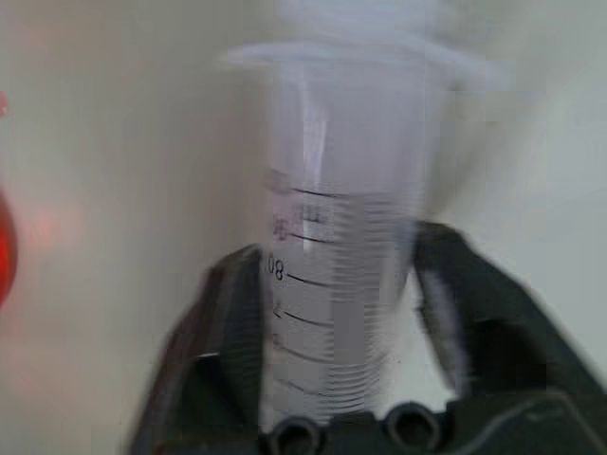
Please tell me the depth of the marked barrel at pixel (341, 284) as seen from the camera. 3.3 in.
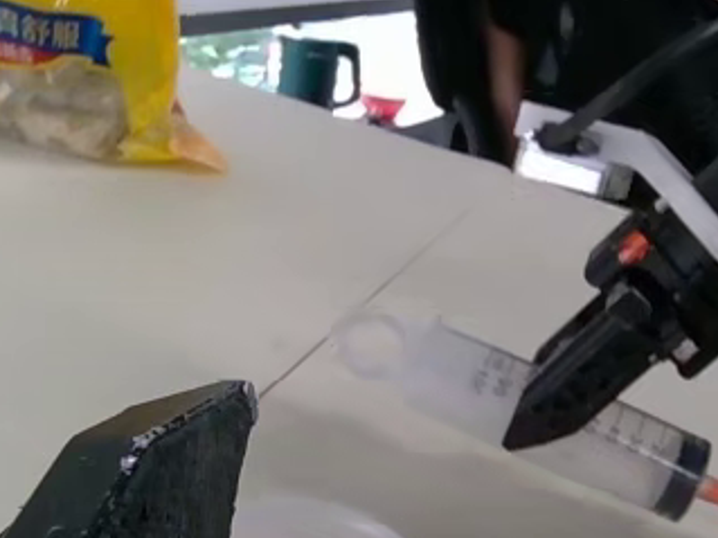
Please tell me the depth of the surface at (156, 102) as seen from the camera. 23.2 in.
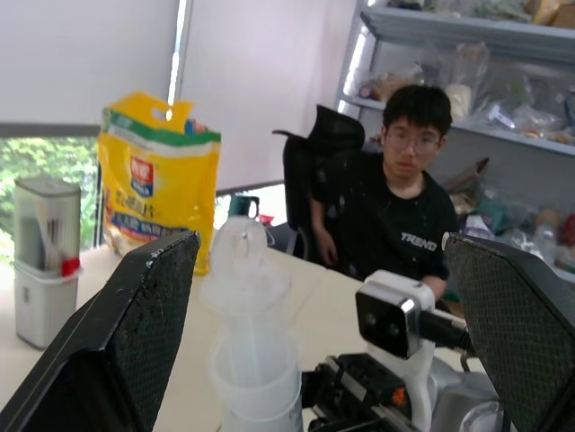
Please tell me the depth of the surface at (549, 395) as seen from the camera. 2.5 in.
